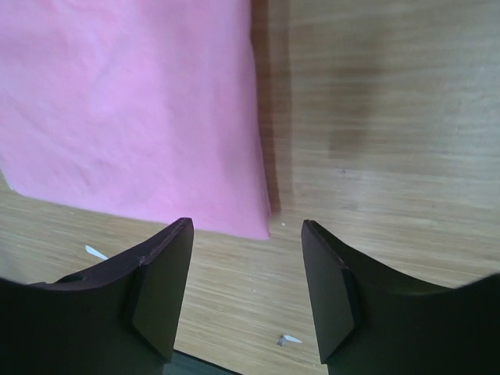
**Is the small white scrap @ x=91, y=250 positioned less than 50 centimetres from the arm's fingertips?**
Yes.

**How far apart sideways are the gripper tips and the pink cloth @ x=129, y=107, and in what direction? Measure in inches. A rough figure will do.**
3 inches to the left.

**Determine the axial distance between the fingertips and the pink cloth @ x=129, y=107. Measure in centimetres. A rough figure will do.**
9 centimetres.

